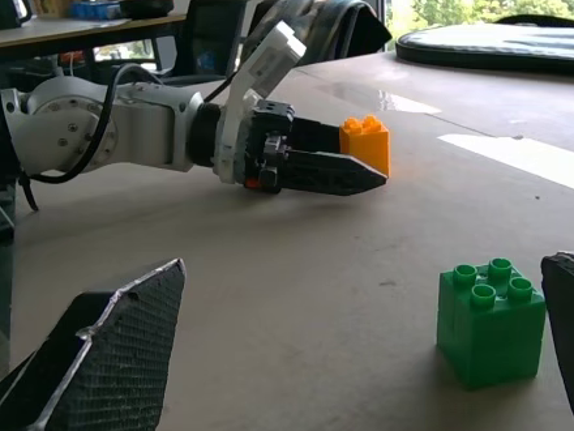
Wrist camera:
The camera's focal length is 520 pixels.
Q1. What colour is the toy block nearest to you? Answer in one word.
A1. Green

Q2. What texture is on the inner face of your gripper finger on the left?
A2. A fine grid-like texture

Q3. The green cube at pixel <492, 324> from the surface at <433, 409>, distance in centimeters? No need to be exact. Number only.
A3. 4

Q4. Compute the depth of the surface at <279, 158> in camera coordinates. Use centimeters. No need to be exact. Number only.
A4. 35

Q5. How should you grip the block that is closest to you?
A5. Close your fingers on two opposite flat sides, keeping clear of the round studs on top.

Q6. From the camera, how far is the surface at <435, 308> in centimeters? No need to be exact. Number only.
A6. 25

